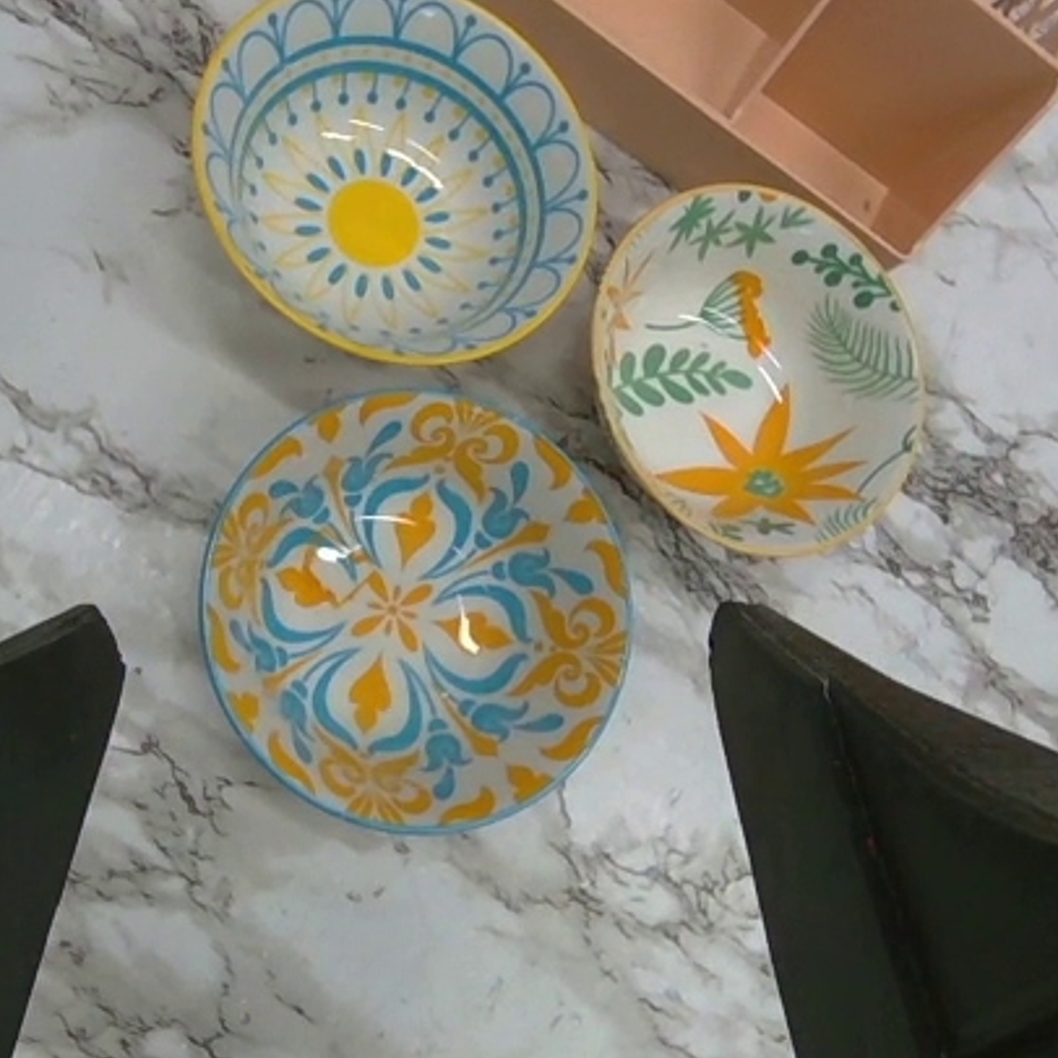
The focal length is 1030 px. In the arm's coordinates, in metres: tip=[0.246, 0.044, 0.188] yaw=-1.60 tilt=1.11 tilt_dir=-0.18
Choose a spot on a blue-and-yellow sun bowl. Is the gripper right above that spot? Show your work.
Blue-and-yellow sun bowl: at (392, 157)
Spot straight below the gripper: (279, 676)
Error right in the image ~ 0.033 m
Error up in the image ~ 0.171 m
Image right, in the arm's axes = (cos(yaw), sin(yaw)) = (cos(-1.60), sin(-1.60)) = (-0.029, -1.000)
Image up, in the arm's axes = (-sin(yaw), cos(yaw)) = (1.000, -0.029)
Move = error right * image right + error up * image up = 0.033 * (-0.029, -1.000) + 0.171 * (1.000, -0.029) = (0.170, -0.038) m
Goal = tip + move = (0.246, 0.044) + (0.170, -0.038) = (0.416, 0.006) m
Distance to move = sqrt(0.170**2 + (-0.038)**2) = 0.174 m
Lined up (within 0.02 m)? 0.174 >= 0.02, so no
